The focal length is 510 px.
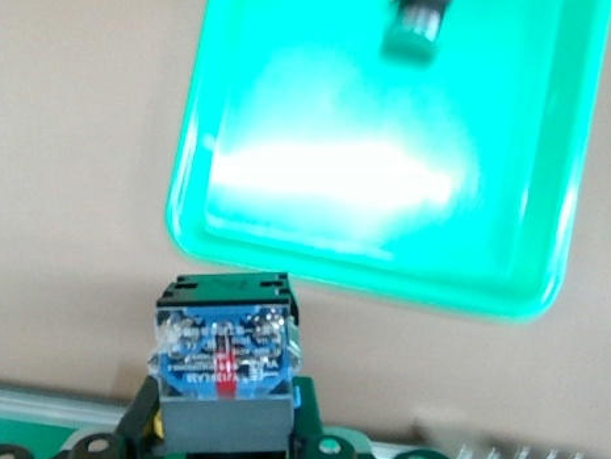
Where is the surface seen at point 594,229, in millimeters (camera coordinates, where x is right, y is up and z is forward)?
(192, 0, 354)

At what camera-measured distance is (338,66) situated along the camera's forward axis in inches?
13.71

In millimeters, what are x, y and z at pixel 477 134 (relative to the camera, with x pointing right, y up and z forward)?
(115, 64, 352)

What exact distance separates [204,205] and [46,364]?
0.509 feet

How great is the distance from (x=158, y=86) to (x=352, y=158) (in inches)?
5.61

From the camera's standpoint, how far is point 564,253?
0.33 m

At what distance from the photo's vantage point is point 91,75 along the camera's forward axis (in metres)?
0.34

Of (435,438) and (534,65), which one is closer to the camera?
(435,438)

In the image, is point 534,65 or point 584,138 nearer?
point 584,138

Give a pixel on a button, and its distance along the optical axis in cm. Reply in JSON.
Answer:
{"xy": [225, 378], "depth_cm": 12.4}

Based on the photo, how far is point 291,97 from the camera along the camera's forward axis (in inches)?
13.63

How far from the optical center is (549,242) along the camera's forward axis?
1.099ft

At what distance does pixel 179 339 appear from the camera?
0.13m

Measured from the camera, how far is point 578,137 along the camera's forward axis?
332 millimetres

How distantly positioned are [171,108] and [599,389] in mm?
344

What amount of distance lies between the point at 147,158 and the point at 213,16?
103mm

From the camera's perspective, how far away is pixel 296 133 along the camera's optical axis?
346 millimetres
